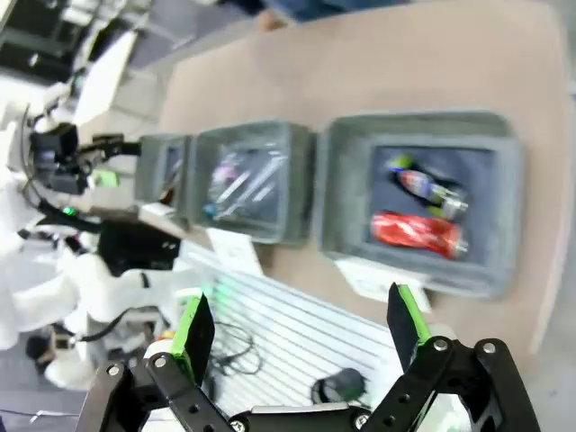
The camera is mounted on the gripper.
The spot at pixel (130, 292) is how far from the basket @ (342, 180)?
About 0.708 m.
Which is closest to the camera between the spot at pixel (271, 56) and the basket @ (342, 180)?
The basket @ (342, 180).
What is the distance between the camera and the spot at pixel (188, 383)?
About 0.090 m.
What's the as-the-crow-flies distance from the spot at pixel (271, 56) to the spot at pixel (293, 315)?
About 0.652 m.
From the camera's point of view, is the spot at pixel (32, 90) more than 2.1 m away?
Yes.
The spot at pixel (241, 357) or the spot at pixel (217, 248), farther from camera?
The spot at pixel (241, 357).
